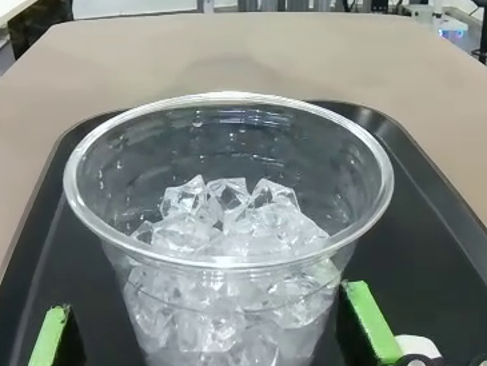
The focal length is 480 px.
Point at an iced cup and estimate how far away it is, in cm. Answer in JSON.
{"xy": [230, 326], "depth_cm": 12.5}
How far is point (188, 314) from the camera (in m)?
0.12
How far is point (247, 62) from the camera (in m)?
0.53
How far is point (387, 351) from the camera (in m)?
0.11
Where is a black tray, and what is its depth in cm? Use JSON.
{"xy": [446, 286], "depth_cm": 23.2}
